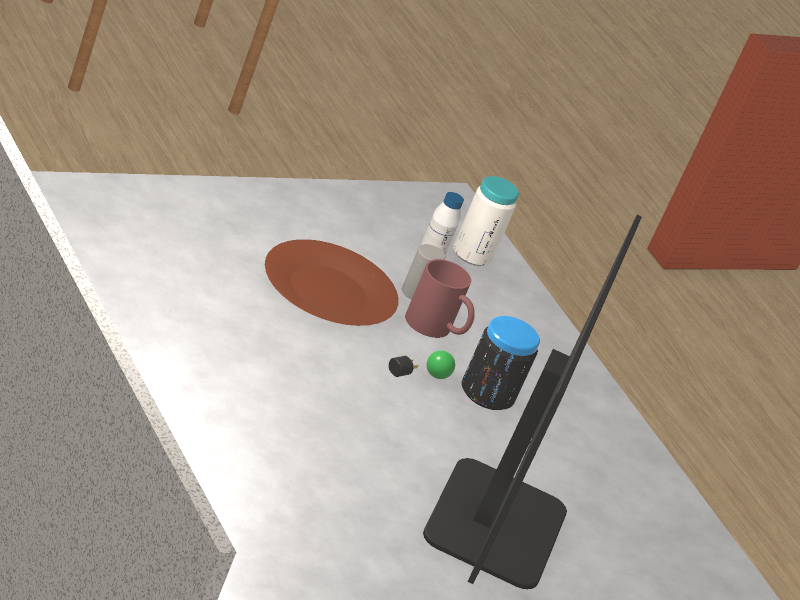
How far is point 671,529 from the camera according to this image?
3.323m

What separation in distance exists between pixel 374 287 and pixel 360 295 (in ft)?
0.104

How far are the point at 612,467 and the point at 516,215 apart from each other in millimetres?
1996

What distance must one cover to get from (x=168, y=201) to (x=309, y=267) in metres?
0.243

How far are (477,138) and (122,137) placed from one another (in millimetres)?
962

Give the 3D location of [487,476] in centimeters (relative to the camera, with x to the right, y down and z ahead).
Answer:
(12.3, 24.9, 325.9)

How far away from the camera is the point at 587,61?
6.141 metres

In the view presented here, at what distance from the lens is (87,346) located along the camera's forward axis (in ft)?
9.082

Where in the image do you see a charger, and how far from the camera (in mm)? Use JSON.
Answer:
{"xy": [401, 366], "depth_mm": 3386}

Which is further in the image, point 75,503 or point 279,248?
point 279,248

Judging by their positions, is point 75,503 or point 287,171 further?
point 287,171

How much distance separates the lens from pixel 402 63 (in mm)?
5771

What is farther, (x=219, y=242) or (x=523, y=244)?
(x=523, y=244)

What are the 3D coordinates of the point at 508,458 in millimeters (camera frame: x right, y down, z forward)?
(145, 212, 3103)

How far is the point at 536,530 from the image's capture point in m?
3.196

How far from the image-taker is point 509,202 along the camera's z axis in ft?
12.027

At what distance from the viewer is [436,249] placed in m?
3.572

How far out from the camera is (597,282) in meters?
5.223
